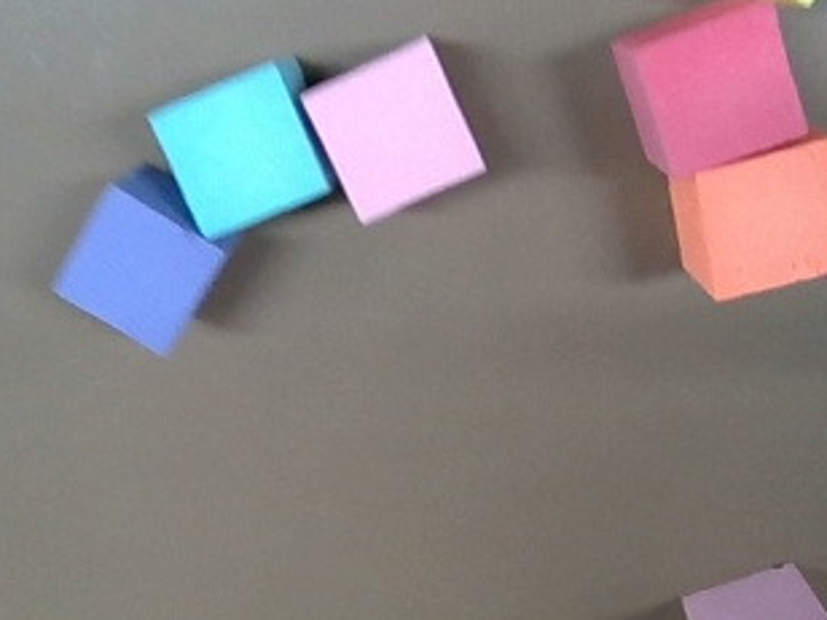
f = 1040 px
Does a 90 millimeters opening suffice to grasp the pink cube located at (x=398, y=146) across its width?
yes
What would you say the width of the light blue block located at (x=237, y=140) is? Use a full sentence.
Side to side, the width of the light blue block located at (x=237, y=140) is about 62 millimeters.
Report the point-to-point distance between the pink cube located at (x=398, y=146) and the light blue block located at (x=237, y=140). Use a full sentence.
As the crow flies, the pink cube located at (x=398, y=146) to the light blue block located at (x=237, y=140) is 70 millimeters.
